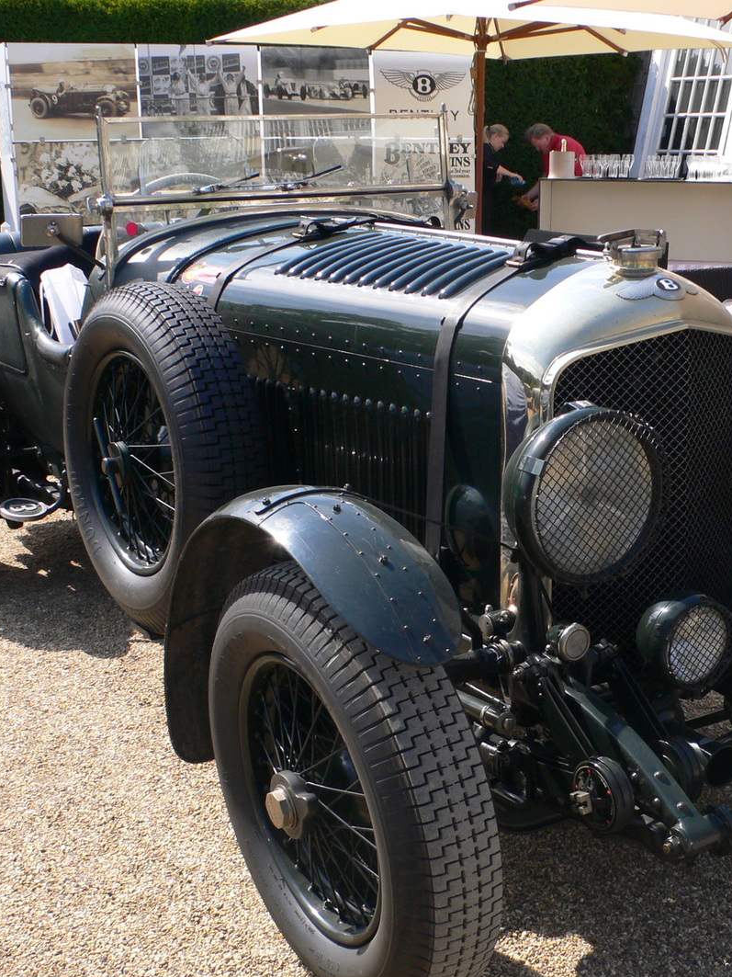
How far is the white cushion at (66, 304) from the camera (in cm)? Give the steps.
Endpoints: (72, 264), (59, 342)
Actual span ≈ 25.7 cm
Span in pixels = √((72 - 59)² + (342 - 264)²) = 79 px
Focal length ≈ 1210 px
Distance = focal length × actual span / span in pixels = 1210 × 25.7 / 79 = 393.6 cm
